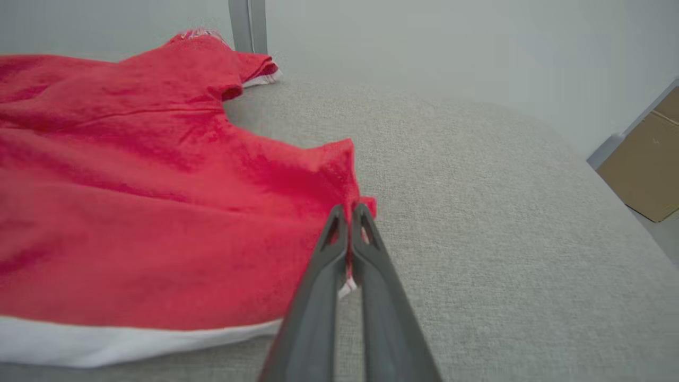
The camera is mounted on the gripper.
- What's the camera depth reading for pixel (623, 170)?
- 79.4 centimetres.
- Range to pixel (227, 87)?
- 20.1 centimetres.
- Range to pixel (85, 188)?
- 13.9 centimetres.
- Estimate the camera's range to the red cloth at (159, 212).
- 14.0 centimetres.
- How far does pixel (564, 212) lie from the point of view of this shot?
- 23.1 centimetres.
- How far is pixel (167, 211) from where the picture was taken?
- 14.1 centimetres.
